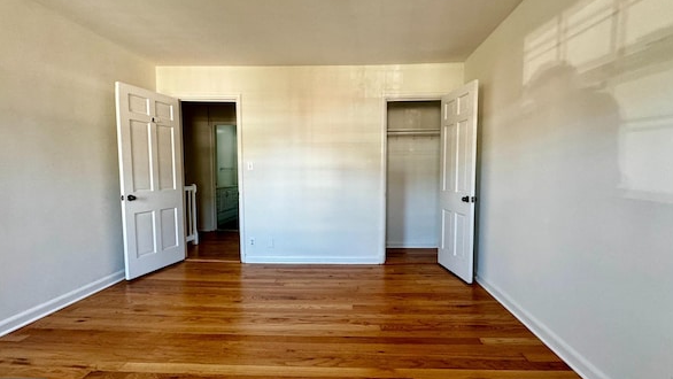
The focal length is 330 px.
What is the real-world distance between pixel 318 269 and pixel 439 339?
193 cm

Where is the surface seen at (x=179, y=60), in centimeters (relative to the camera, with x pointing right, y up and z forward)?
(-183, 151, 390)

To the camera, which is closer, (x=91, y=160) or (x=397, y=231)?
(x=91, y=160)

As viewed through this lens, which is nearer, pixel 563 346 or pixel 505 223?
pixel 563 346

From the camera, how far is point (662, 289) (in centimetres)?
133

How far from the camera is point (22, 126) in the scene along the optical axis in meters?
2.53

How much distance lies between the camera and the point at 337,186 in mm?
4109

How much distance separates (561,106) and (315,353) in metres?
2.23

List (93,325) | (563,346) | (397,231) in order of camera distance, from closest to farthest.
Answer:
(563,346), (93,325), (397,231)

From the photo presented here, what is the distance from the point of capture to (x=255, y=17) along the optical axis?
281 centimetres

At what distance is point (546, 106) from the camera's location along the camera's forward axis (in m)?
2.18

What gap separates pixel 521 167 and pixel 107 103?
391cm

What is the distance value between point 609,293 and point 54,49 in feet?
14.0

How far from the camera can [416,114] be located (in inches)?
193

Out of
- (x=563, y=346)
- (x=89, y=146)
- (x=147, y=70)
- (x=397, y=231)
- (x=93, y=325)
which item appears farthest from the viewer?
(x=397, y=231)

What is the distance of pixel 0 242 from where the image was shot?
239 centimetres

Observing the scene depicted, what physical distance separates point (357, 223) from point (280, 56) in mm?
2163

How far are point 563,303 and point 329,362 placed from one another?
1508mm

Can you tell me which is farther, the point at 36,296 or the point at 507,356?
the point at 36,296

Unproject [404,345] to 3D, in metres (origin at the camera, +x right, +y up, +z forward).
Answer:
(0.46, -1.05, 2.17)

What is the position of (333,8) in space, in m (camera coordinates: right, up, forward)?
(-0.02, 1.44, 2.62)

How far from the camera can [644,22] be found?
1.42 meters

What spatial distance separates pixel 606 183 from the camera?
1625mm
